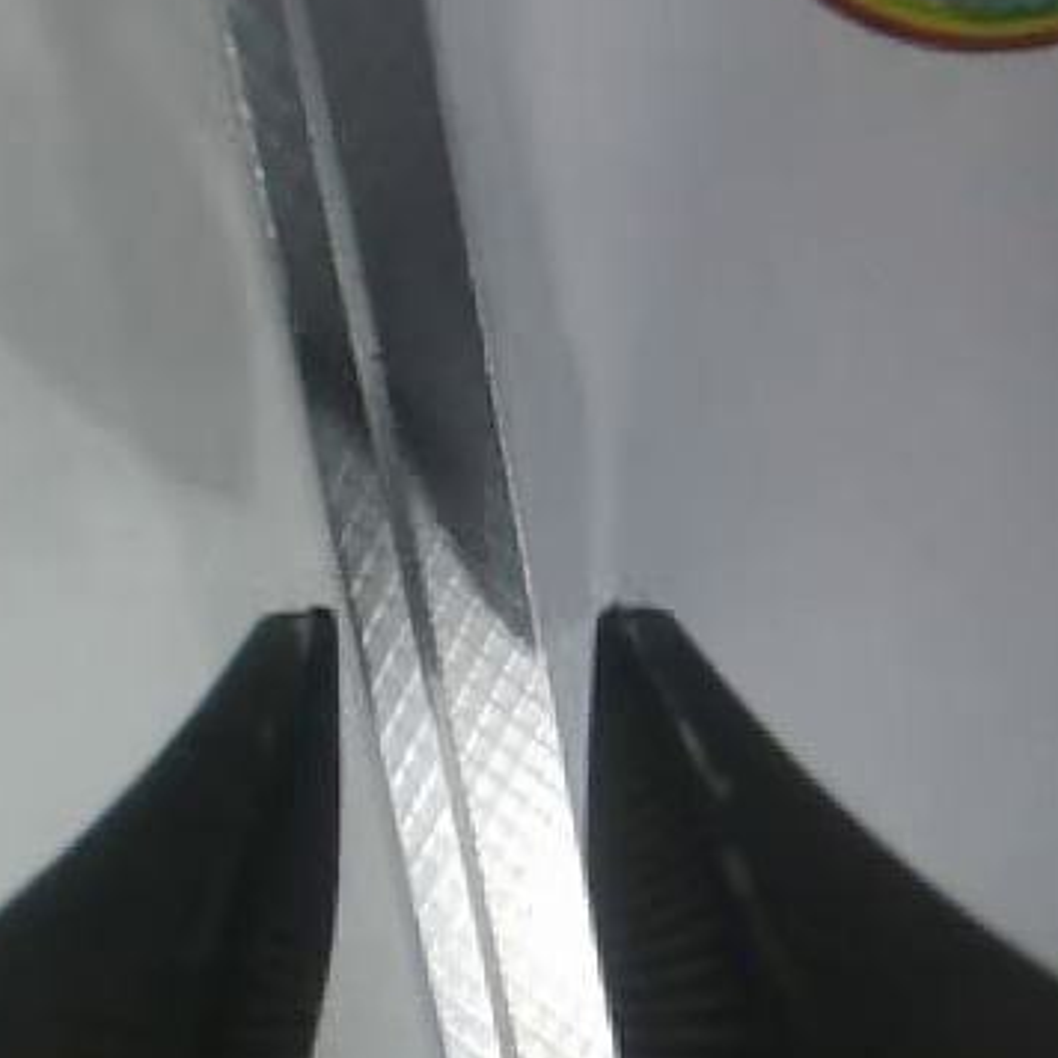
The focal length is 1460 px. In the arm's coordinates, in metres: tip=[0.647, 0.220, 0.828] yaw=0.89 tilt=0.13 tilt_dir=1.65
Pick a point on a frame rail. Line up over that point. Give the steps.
Frame rail: pixel (378, 349)
Where the gripper would land: (449, 654)
Offset right in the picture ≈ -0.007 m
Offset up in the picture ≈ 0.031 m
Picture right, in the arm's axes = (cos(yaw), sin(yaw)) = (cos(0.89), sin(0.89)) = (0.629, 0.777)
Picture up, in the arm's axes = (-sin(yaw), cos(yaw)) = (-0.777, 0.629)
Move = offset right * picture right + offset up * picture up = -0.007 * (0.629, 0.777) + 0.031 * (-0.777, 0.629) = (-0.028, 0.014) m
Target = tip + move = (0.647, 0.220) + (-0.028, 0.014) = (0.619, 0.234) m
Distance to move = sqrt((-0.028)^2 + 0.014^2) = 0.031 m
Lined up to begin with (within 0.02 m)? 0.031 >= 0.02, so no
